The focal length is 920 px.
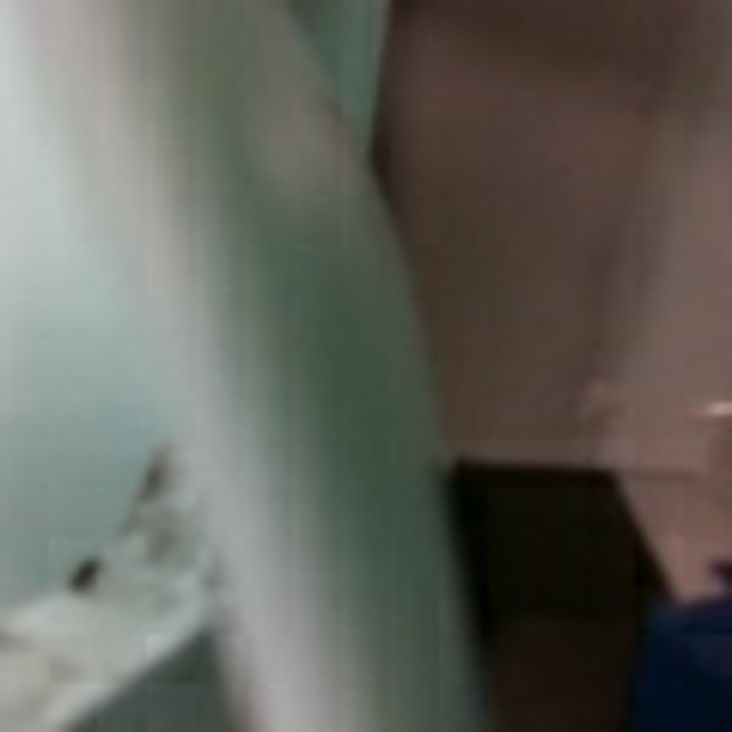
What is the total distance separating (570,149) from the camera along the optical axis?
0.501ft

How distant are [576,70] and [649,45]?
1.2 cm

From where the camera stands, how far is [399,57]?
16.0 cm

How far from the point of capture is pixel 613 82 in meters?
0.15

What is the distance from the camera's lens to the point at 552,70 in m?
0.15

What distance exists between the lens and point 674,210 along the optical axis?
149 millimetres

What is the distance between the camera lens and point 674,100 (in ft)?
0.48

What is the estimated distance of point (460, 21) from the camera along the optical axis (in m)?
0.15

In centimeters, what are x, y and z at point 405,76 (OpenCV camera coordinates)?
(0.2, -5.5, 16.0)

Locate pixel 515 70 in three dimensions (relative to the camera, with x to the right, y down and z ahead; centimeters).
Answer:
(2.0, -5.4, 15.3)

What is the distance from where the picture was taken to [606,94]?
149 millimetres

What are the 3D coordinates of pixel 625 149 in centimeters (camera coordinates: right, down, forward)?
(3.7, -4.0, 15.0)

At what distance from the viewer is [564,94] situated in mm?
151
